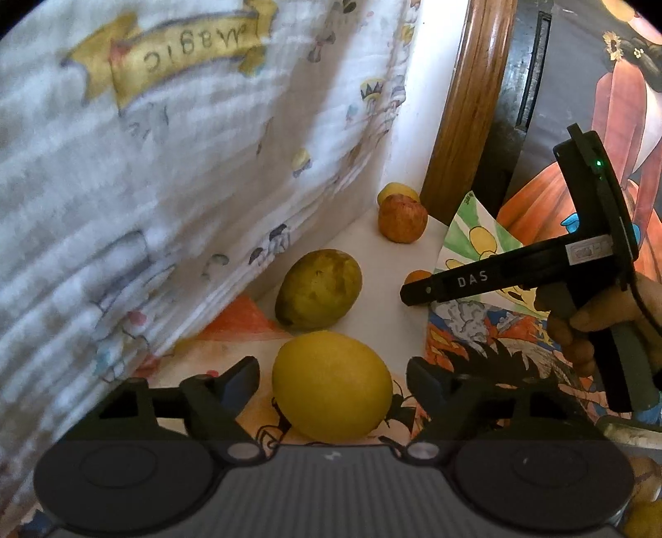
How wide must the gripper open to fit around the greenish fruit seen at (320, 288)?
4.9 centimeters
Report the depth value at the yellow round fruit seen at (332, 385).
12.6 centimeters
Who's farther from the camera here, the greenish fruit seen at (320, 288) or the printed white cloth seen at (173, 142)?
The greenish fruit
